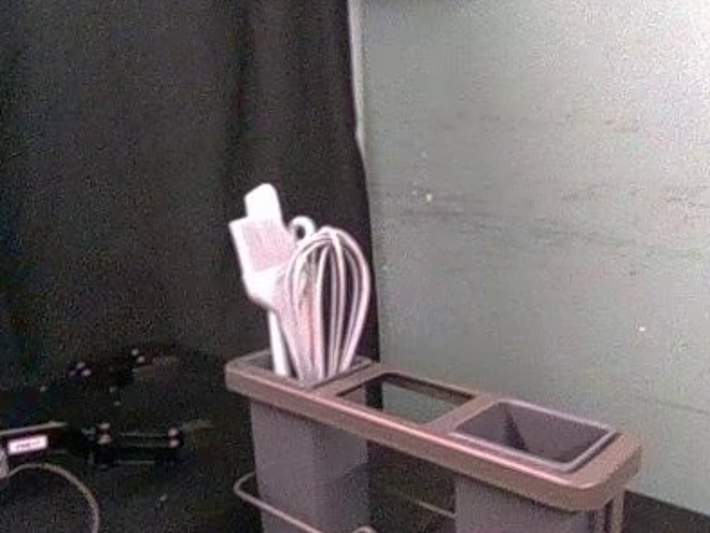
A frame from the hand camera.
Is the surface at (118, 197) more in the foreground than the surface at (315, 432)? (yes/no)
no
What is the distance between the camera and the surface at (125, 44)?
35.4 inches
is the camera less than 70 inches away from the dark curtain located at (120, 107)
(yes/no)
yes
